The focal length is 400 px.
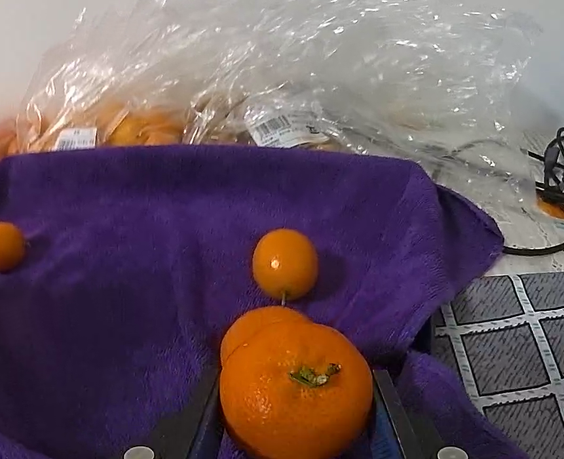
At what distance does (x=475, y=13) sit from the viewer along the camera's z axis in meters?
0.236

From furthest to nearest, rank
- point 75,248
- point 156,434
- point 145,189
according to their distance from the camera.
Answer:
point 145,189 > point 75,248 > point 156,434

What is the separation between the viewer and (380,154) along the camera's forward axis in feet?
0.865

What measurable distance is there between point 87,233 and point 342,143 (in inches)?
6.99

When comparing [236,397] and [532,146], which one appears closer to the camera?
[236,397]

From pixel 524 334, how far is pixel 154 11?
361mm

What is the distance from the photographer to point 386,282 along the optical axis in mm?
172

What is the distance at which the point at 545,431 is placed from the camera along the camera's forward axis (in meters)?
0.123

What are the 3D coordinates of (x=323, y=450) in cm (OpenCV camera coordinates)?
(1.0, 5.5, 9.0)

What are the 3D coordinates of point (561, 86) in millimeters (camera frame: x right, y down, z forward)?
(294, -164, 338)

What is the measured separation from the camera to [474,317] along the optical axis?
6.90 inches

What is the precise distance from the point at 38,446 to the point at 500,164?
0.338 m

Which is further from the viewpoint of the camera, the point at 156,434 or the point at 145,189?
the point at 145,189

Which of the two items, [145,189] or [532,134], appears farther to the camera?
[532,134]

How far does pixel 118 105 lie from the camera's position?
32.4 centimetres

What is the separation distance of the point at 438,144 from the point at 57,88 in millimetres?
338

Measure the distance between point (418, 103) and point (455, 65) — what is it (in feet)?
0.149

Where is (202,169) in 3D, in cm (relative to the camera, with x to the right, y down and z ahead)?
(-5.1, -3.9, 25.4)

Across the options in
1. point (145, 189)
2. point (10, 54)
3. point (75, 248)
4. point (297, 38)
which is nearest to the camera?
point (75, 248)

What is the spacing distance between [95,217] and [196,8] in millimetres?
201

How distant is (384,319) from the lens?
5.94 inches

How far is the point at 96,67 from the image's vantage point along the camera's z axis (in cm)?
32.4

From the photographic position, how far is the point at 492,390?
0.144m
